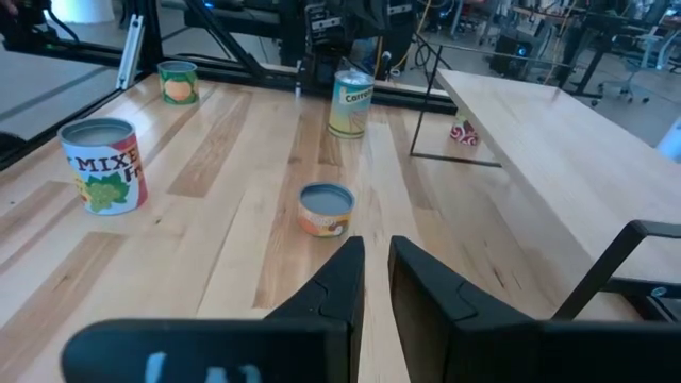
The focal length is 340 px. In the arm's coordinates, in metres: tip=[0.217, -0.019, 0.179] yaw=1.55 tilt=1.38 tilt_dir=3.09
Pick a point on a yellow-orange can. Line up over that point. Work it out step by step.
Yellow-orange can: at (327, 198)
Going straight down, the gripper lands: below the image
Gap right in the image ≈ -0.008 m
Gap up in the image ≈ 0.250 m
Image right, in the arm's axes = (cos(yaw), sin(yaw)) = (cos(1.55), sin(1.55)) = (0.021, 1.000)
Image up, in the arm's axes = (-sin(yaw), cos(yaw)) = (-1.000, 0.021)
Move = gap right × image right + gap up × image up = -0.008 × (0.021, 1.000) + 0.250 × (-1.000, 0.021) = (-0.250, -0.003) m
New position = tip + move = (0.217, -0.019) + (-0.250, -0.003) = (-0.033, -0.022) m
Distance to move = √((-0.250)² + (-0.003)²) = 0.250 m
Lined up before moving (within 0.02 m)? 0.250 ≥ 0.02, so no
